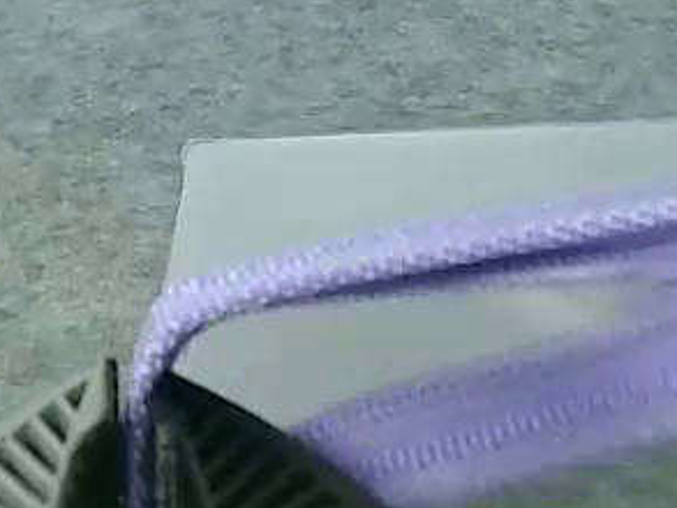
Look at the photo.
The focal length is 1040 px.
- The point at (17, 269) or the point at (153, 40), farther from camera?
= point at (153, 40)
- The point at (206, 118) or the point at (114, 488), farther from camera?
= point at (206, 118)
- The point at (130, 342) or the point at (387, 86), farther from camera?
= point at (387, 86)
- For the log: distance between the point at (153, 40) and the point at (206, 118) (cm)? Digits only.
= 4.9
